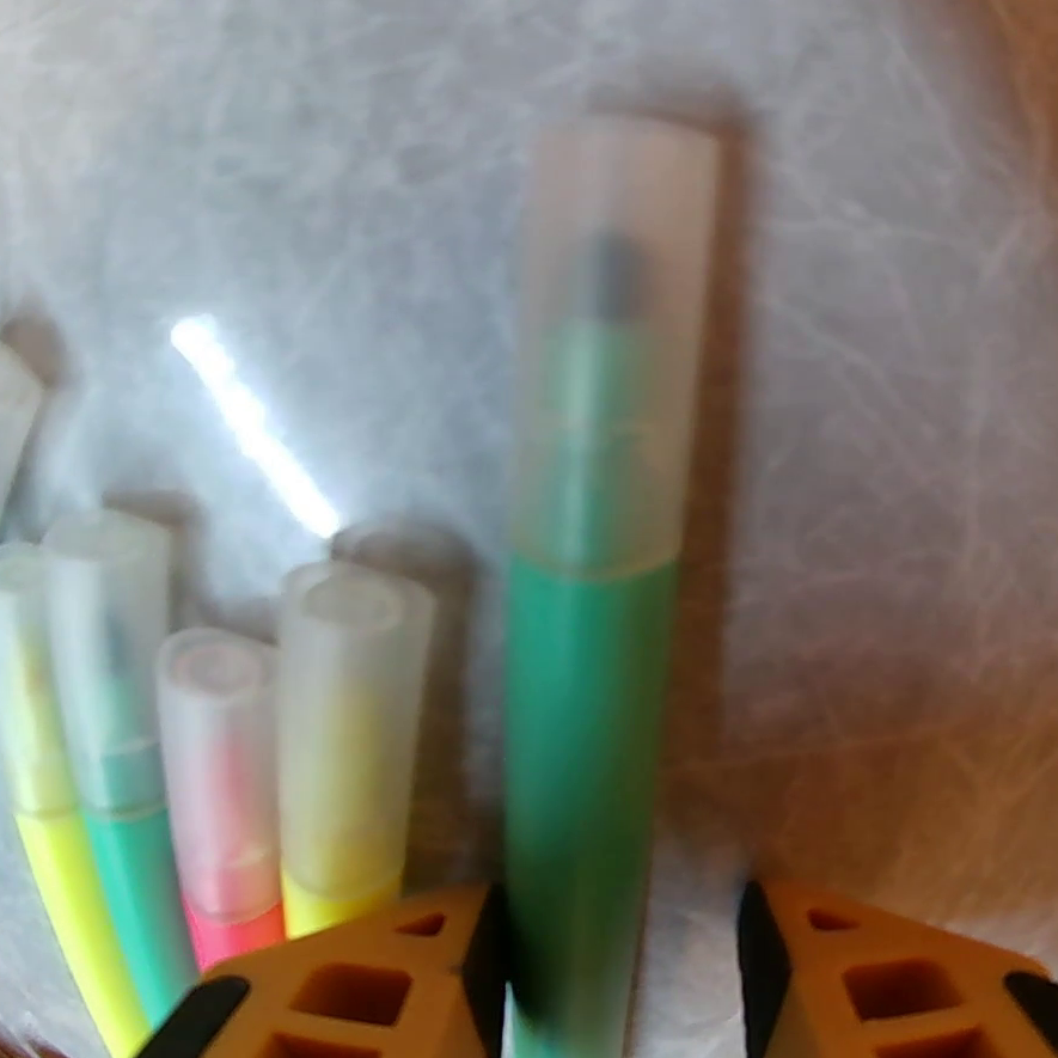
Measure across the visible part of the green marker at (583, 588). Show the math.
Physical span ≈ 1.4 cm
Endpoints: (510, 581), (674, 598)
Apparent span = sqrt((674 - 510)^2 + (598 - 581)^2) = 165 px
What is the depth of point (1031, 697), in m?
0.079
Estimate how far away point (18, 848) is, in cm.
10.4
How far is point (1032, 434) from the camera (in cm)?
7.1
